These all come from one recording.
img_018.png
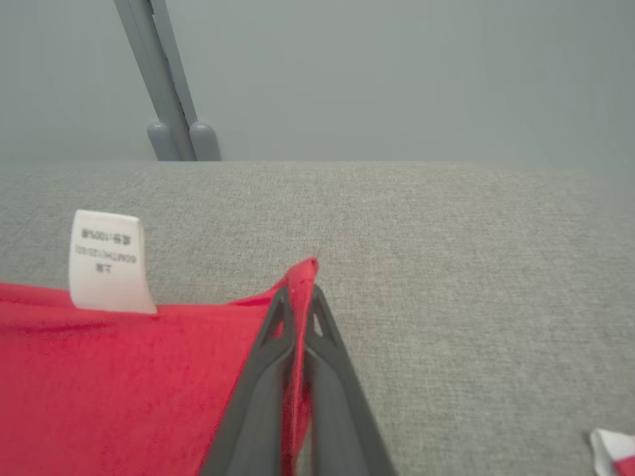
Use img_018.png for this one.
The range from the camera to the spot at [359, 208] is 19.1 cm.
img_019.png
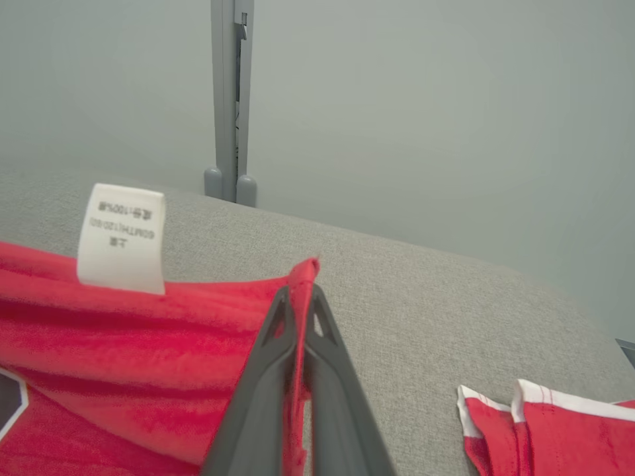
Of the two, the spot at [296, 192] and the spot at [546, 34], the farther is the spot at [296, 192].
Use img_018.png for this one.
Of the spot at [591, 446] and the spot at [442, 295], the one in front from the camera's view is the spot at [591, 446].
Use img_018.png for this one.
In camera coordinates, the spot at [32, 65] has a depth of 45.6 cm.
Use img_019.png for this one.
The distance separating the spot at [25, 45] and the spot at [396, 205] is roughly 75.4 cm.
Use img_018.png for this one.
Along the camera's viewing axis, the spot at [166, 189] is 20.3 cm out.
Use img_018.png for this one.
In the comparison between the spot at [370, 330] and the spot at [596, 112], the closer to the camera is the spot at [370, 330].
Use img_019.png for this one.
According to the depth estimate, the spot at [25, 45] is 57.2 cm from the camera.
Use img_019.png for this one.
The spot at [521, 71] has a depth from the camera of 50.2 cm.
